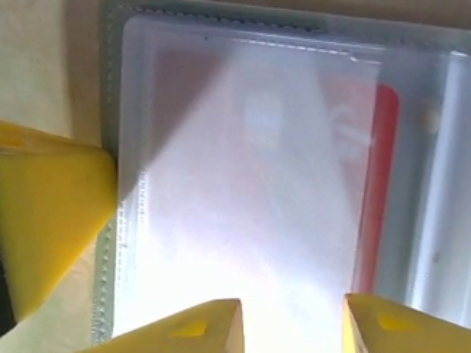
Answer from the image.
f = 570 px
- sideways offset of the red card seen at column 377, row 175 from fingertips: 1.6 cm right
